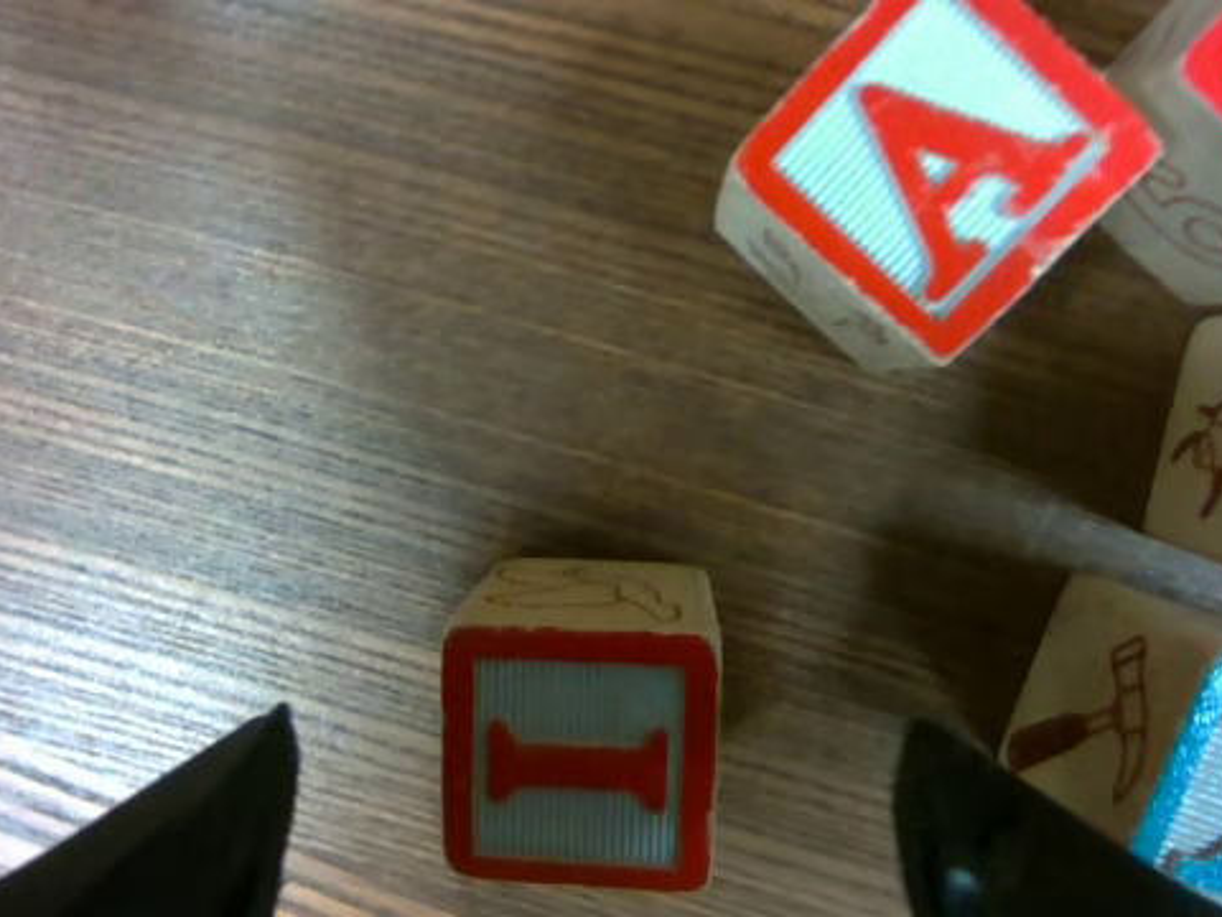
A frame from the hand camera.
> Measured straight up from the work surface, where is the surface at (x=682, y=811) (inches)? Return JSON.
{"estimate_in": 1.3}
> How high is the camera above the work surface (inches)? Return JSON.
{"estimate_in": 4.5}
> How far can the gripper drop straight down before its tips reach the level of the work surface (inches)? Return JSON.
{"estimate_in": 0.9}
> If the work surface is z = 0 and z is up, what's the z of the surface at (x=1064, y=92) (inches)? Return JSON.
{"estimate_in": 1.2}
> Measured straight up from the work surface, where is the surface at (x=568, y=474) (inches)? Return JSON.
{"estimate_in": 0.0}
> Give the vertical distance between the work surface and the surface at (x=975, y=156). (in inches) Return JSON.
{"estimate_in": 1.2}
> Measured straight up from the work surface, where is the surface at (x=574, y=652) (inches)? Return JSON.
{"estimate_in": 1.3}
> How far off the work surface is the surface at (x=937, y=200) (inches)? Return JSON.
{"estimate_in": 1.2}
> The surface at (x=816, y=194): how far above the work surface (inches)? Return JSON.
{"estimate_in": 1.2}
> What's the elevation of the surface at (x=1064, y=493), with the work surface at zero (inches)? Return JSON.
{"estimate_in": 0.0}
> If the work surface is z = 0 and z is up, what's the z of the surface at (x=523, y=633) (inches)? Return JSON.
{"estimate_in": 1.2}
